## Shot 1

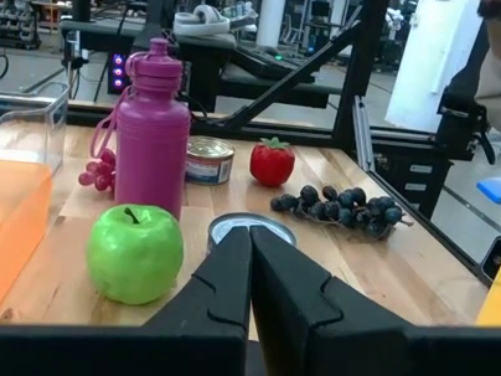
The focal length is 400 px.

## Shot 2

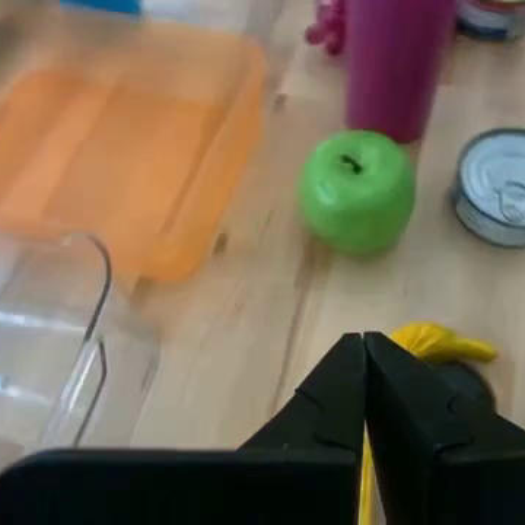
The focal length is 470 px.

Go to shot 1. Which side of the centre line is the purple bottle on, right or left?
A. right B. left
B
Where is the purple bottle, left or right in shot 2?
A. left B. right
B
